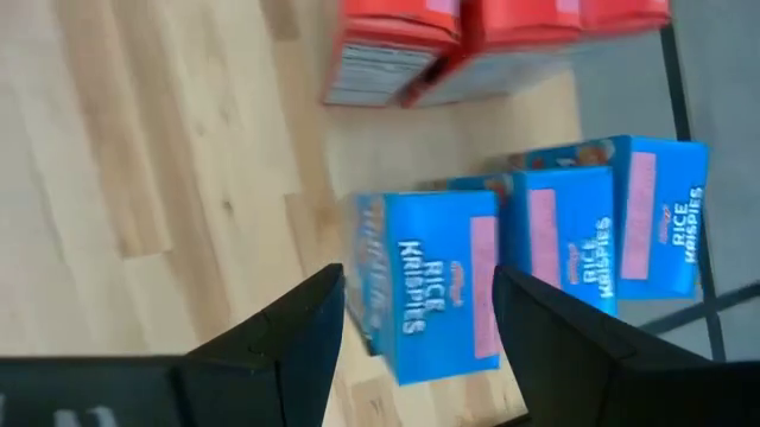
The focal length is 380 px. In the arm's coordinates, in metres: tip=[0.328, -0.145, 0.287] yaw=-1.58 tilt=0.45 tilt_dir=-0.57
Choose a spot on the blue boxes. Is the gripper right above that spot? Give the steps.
Blue boxes: at (558, 237)
Where the gripper would land: (395, 270)
Offset right in the picture ≈ 0.064 m
Offset up in the picture ≈ 0.012 m
Picture right, in the arm's axes = (cos(yaw), sin(yaw)) = (cos(-1.58), sin(-1.58)) = (-0.009, -1.000)
Picture up, in the arm's axes = (-sin(yaw), cos(yaw)) = (1.000, -0.009)
Move = offset right × picture right + offset up × picture up = 0.064 × (-0.009, -1.000) + 0.012 × (1.000, -0.009) = (0.011, -0.064) m
Target = tip + move = (0.328, -0.145) + (0.011, -0.064) = (0.339, -0.209) m
Distance to move = √(0.011² + (-0.064)²) = 0.065 m
Lined up (within 0.02 m)? 0.065 ≥ 0.02, so no
